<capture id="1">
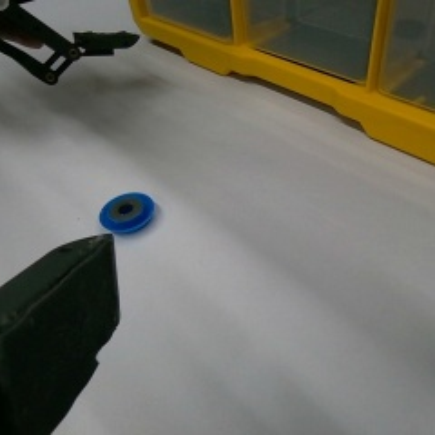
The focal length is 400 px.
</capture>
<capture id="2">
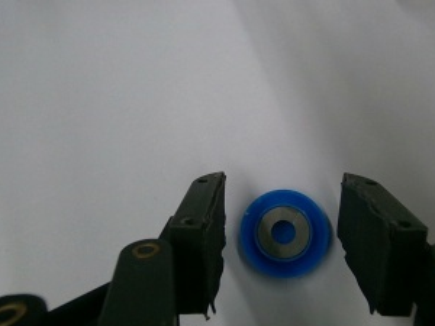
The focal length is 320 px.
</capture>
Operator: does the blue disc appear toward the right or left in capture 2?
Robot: right
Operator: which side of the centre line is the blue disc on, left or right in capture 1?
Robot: left
